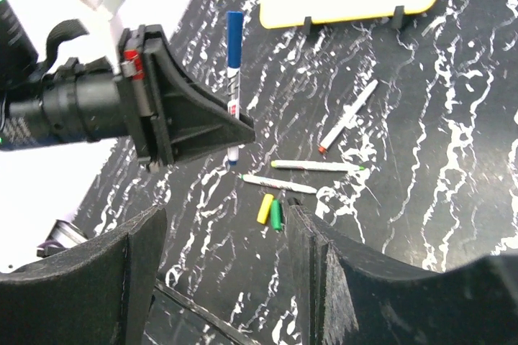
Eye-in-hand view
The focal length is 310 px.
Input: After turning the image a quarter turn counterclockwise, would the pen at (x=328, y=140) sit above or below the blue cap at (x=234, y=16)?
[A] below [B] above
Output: B
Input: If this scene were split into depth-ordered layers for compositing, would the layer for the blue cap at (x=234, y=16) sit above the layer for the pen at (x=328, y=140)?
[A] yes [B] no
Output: A
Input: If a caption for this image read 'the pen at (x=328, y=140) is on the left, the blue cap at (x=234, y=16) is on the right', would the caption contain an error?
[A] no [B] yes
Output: B
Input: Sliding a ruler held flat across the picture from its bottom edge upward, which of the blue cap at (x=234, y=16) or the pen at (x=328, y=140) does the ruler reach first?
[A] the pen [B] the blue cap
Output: A
